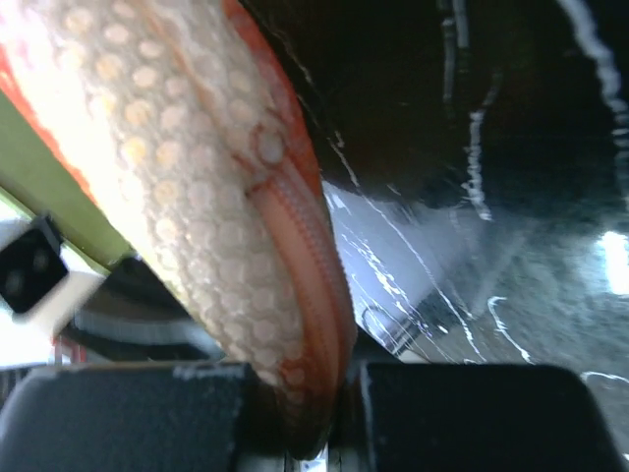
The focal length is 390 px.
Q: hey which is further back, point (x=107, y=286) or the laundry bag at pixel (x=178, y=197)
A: Point (x=107, y=286) is farther.
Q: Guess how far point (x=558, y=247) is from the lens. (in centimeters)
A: Approximately 6.7 centimeters.
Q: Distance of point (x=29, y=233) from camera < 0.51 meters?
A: Yes.
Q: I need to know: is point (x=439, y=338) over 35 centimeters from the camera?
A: No.
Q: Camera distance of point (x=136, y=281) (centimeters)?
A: Somewhere near 21.7 centimeters.
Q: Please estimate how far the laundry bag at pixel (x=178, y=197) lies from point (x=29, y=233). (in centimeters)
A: 19.5 centimeters or so.
